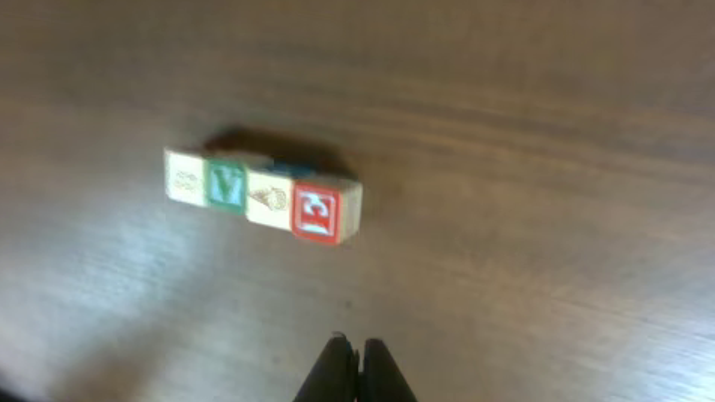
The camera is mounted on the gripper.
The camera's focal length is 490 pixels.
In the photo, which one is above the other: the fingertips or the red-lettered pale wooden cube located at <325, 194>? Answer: the red-lettered pale wooden cube located at <325, 194>
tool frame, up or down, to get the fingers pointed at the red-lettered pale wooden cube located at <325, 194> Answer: down
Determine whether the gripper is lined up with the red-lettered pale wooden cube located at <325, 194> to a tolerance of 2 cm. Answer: no
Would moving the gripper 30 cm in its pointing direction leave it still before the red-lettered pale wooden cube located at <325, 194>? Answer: no
